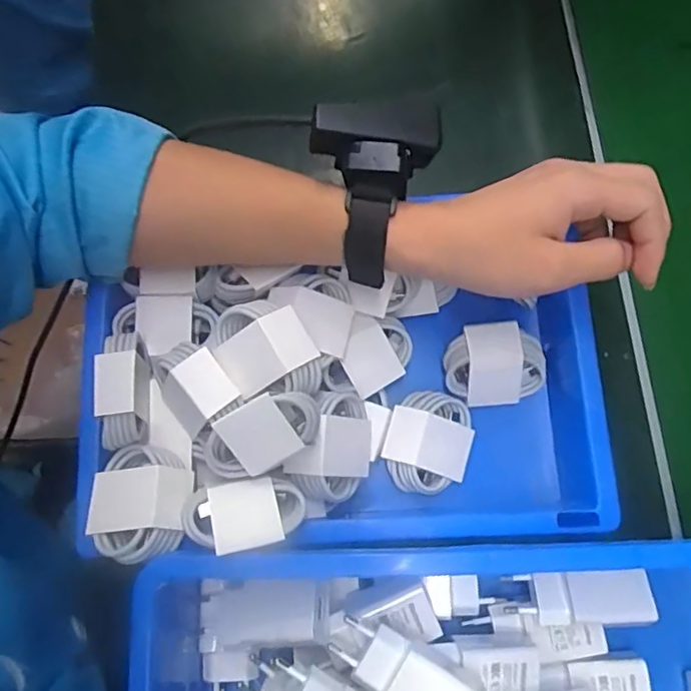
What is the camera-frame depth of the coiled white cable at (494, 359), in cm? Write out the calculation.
Edges: (442, 363), (545, 363)
True span across the line of sight ≈ 6.8 cm
Apparent span = 545 - 442 = 103 px
Focal length ≈ 570 px
Depth = focal length · true span / apparent span = 570 · 6.8 / 103 = 37.6 cm
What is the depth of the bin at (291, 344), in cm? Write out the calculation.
Edges: (79, 423), (602, 389)
True span across the line of sight ≈ 32.3 cm
Apparent span = √((602 - 79)² + (423 - 389)²) = 524 px
Depth = focal length · true span / apparent span = 570 · 32.3 / 524 = 35.1 cm
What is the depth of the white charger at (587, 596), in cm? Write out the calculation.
Edges: (534, 600), (653, 595)
True span across the line of sight ≈ 7.0 cm
Apparent span = √((653 - 534)² + (600 - 595)²) = 119 px
Depth = focal length · true span / apparent span = 570 · 7.0 / 119 = 33.5 cm
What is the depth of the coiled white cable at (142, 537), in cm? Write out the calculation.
Edges: (139, 443), (139, 563)
True span across the line of sight ≈ 6.7 cm
Apparent span = 563 - 443 = 120 px
Depth = focal length · true span / apparent span = 570 · 6.7 / 120 = 31.8 cm
